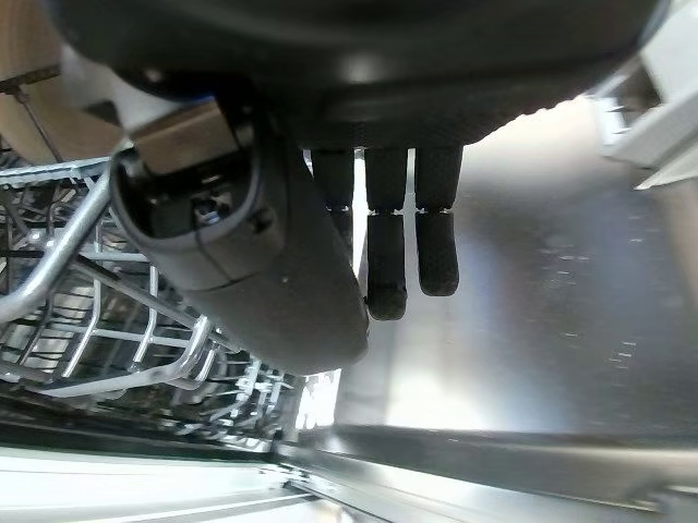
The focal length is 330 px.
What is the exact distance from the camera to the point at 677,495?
0.495 feet

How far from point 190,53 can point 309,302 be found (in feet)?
0.159

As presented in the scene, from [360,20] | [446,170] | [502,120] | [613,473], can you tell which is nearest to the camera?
[360,20]

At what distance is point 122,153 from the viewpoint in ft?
0.170

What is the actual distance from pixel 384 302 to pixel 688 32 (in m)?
0.206

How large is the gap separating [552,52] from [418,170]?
0.082 m

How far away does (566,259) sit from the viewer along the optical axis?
0.218 m

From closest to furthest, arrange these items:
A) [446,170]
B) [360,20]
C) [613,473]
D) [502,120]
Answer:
1. [360,20]
2. [502,120]
3. [446,170]
4. [613,473]

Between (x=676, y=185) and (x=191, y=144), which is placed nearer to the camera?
(x=191, y=144)

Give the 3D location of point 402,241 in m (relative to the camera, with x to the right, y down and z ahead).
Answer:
(0.023, -0.012, 0.138)

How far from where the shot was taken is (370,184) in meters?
0.133

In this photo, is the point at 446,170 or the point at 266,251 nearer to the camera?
the point at 266,251

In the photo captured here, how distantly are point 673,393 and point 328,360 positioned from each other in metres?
0.183

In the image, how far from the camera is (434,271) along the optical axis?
0.132 m

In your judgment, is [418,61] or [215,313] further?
[215,313]

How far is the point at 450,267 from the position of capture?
13.1cm

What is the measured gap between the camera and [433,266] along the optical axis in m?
0.132

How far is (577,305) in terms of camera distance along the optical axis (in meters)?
0.206

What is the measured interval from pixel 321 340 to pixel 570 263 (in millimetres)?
199

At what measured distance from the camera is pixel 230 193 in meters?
0.051

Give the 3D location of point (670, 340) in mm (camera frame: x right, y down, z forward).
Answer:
(166, 36, 170)

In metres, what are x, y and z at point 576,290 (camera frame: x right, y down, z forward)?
(0.144, 0.012, 0.209)
